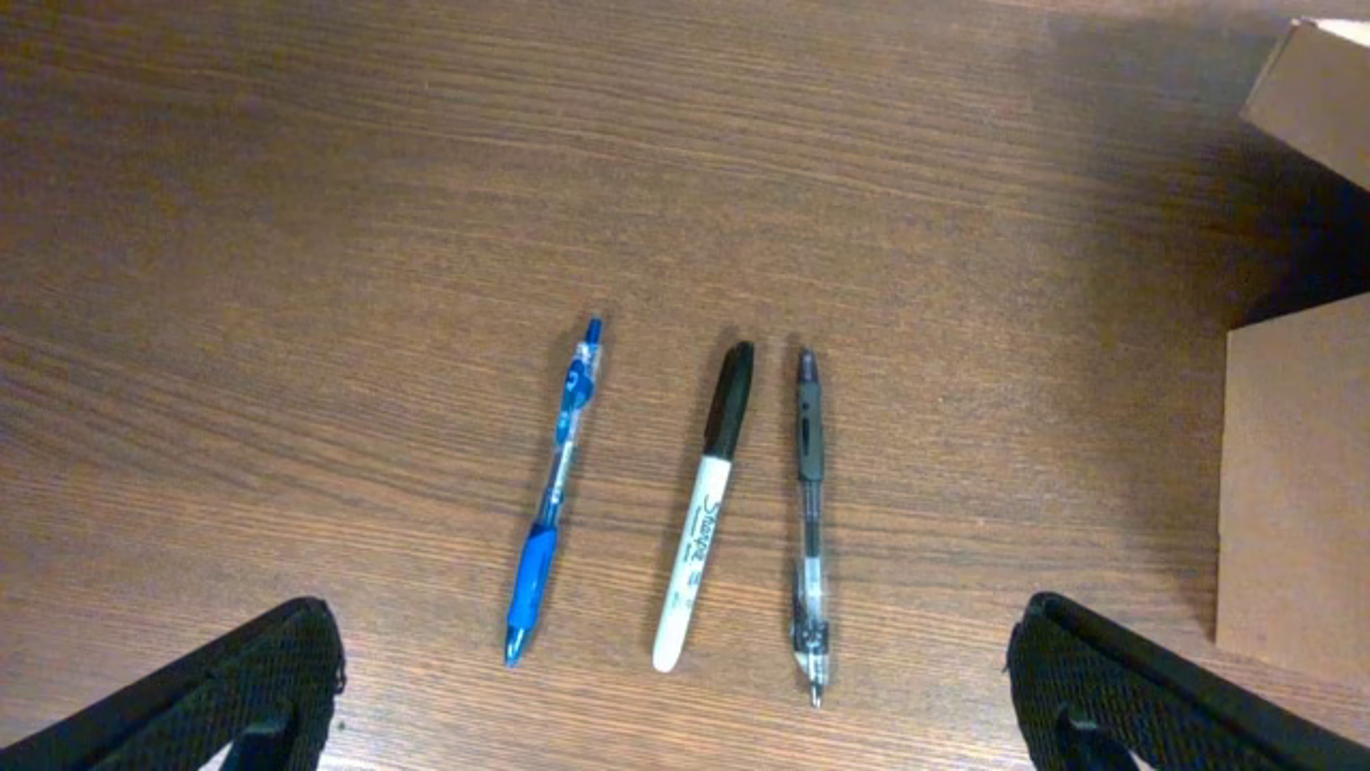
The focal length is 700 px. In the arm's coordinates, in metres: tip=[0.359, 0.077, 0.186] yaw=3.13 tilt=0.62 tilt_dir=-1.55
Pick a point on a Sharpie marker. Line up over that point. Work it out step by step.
Sharpie marker: pixel (735, 378)
Spot straight below the gripper: (690, 549)
Error right in the image ≈ 0.017 m
Error up in the image ≈ 0.069 m
Image right, in the arm's axes = (cos(yaw), sin(yaw)) = (cos(3.13), sin(3.13)) = (-1.000, 0.012)
Image up, in the arm's axes = (-sin(yaw), cos(yaw)) = (-0.012, -1.000)
Move = error right × image right + error up × image up = 0.017 × (-1.000, 0.012) + 0.069 × (-0.012, -1.000) = (-0.018, -0.069) m
Goal = tip + move = (0.359, 0.077) + (-0.018, -0.069) = (0.341, 0.008) m
Length of the move = √((-0.018)² + (-0.069)²) = 0.071 m
Lined up before the move (within 0.02 m)? 0.071 ≥ 0.02, so no
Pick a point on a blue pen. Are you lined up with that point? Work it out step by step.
Blue pen: pixel (540, 549)
Spot straight below the gripper: (690, 549)
Error right in the image ≈ -0.060 m
Error up in the image ≈ -0.001 m
Image right, in the arm's axes = (cos(yaw), sin(yaw)) = (cos(3.13), sin(3.13)) = (-1.000, 0.012)
Image up, in the arm's axes = (-sin(yaw), cos(yaw)) = (-0.012, -1.000)
Move = error right × image right + error up × image up = -0.060 × (-1.000, 0.012) + (-0.001) × (-0.012, -1.000) = (0.060, 0.000) m
Goal = tip + move = (0.359, 0.077) + (0.060, 0.000) = (0.419, 0.077) m
Length of the move = √(0.060² + 0.000²) = 0.060 m
Lined up (within 0.02 m)? 0.060 ≥ 0.02, so no
